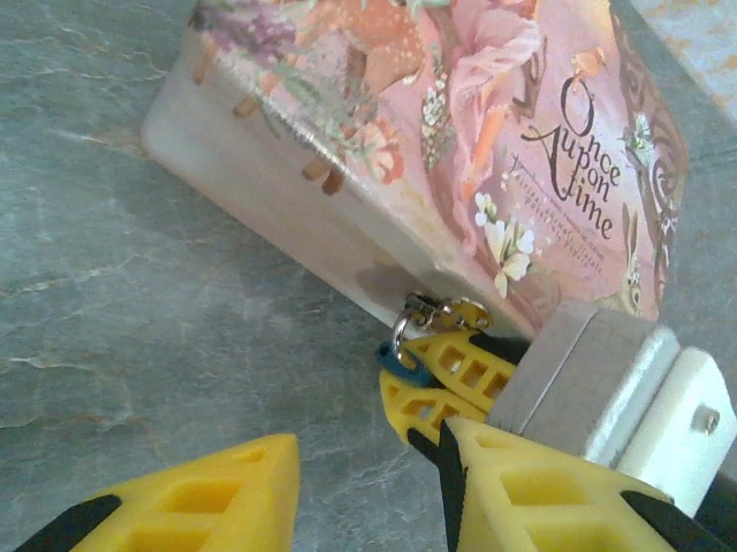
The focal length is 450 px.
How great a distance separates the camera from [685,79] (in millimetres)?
506

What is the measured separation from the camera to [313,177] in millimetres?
133

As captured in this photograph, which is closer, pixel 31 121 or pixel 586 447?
pixel 586 447

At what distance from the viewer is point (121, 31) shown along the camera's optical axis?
6.69 inches

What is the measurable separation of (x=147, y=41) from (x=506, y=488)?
19.5 cm

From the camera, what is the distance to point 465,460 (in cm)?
7.3

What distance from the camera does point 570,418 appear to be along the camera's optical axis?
0.089 m

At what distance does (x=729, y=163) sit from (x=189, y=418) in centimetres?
70.5

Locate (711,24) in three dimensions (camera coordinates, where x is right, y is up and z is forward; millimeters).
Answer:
(380, 276, 492)

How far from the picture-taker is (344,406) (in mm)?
220

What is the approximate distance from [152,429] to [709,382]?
172mm

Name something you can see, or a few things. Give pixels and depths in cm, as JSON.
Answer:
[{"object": "pink picture tin", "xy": [462, 150], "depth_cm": 15.1}]

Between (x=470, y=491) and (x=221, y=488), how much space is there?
38mm

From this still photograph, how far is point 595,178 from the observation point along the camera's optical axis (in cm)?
20.4

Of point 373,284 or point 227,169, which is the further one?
point 373,284

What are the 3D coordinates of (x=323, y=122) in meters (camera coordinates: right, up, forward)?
(-0.011, 0.042, 0.122)

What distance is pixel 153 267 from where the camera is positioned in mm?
173

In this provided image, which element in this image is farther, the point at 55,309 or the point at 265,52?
the point at 55,309
